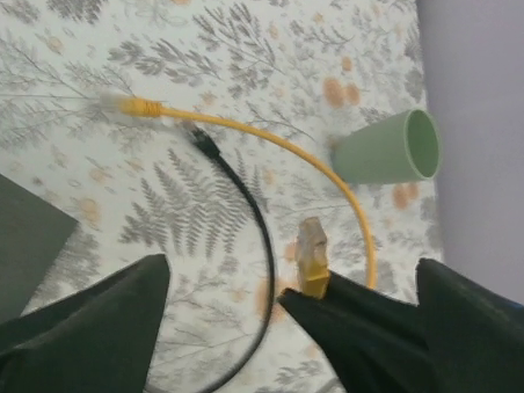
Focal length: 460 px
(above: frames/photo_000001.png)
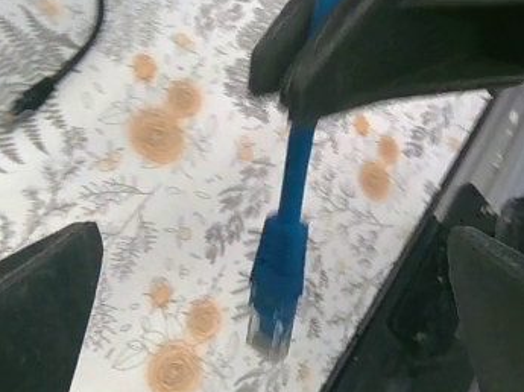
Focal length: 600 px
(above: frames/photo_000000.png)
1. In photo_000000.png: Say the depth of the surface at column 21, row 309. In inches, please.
Looks like 4.2 in.
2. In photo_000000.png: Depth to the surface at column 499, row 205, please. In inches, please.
Close to 26.1 in.
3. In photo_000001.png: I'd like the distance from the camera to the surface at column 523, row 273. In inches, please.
The surface at column 523, row 273 sits about 25.5 in away.
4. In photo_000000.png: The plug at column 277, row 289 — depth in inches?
It's roughly 6.2 in from the lens.
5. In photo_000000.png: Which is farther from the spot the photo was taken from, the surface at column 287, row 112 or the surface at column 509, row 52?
It would be the surface at column 509, row 52.
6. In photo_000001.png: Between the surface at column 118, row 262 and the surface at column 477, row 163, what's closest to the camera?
the surface at column 118, row 262
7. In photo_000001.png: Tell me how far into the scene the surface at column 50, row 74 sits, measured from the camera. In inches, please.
Around 13.1 in.
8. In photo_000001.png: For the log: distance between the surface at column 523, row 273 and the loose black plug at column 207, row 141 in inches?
It comes to 20.9 in.
